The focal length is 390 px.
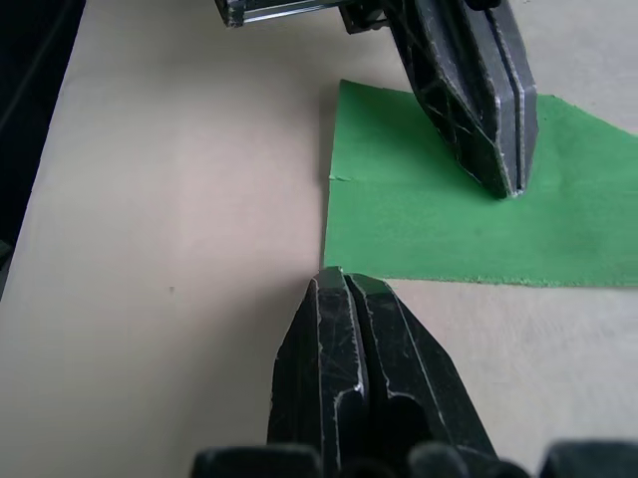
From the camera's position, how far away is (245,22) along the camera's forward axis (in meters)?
0.12

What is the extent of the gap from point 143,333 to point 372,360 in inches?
2.78

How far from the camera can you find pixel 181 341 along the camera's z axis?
103mm

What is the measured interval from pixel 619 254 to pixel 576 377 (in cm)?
3.8

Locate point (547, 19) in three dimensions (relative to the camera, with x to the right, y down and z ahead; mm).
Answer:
(101, -96, 170)

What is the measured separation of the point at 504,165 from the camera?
10.9cm

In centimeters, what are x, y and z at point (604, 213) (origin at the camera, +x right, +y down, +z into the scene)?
(8.4, -0.7, 11.3)

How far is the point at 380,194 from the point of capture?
12.3 centimetres

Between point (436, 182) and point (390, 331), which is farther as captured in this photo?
point (436, 182)

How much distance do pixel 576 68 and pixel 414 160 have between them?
0.08 m

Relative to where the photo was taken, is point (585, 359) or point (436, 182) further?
point (436, 182)

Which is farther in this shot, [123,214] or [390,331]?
[123,214]

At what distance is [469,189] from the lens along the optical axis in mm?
122

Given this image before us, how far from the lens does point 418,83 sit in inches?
4.64

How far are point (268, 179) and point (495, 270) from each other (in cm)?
7.5

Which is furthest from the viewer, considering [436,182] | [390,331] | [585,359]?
[436,182]

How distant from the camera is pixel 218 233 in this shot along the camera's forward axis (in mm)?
121

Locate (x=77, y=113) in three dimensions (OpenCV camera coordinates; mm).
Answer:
(-97, -49, 154)

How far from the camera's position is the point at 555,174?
12.3 cm

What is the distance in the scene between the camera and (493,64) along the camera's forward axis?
105 millimetres

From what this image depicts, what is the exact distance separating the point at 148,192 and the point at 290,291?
62 millimetres

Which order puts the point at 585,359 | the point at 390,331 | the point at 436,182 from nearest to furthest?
1. the point at 390,331
2. the point at 585,359
3. the point at 436,182

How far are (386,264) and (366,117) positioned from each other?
0.190 ft
